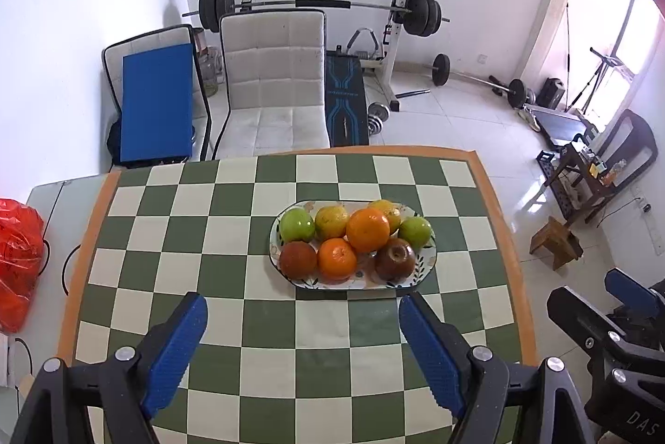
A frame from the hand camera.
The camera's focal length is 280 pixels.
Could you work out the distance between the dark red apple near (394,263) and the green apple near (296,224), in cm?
15.6 centimetres
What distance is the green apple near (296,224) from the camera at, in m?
0.423 metres
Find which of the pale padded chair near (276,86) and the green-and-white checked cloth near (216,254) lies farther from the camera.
the pale padded chair
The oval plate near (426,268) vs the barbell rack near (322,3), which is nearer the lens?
the oval plate
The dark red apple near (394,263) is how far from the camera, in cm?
38.8 centimetres
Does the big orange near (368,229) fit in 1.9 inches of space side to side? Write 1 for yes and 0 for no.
0
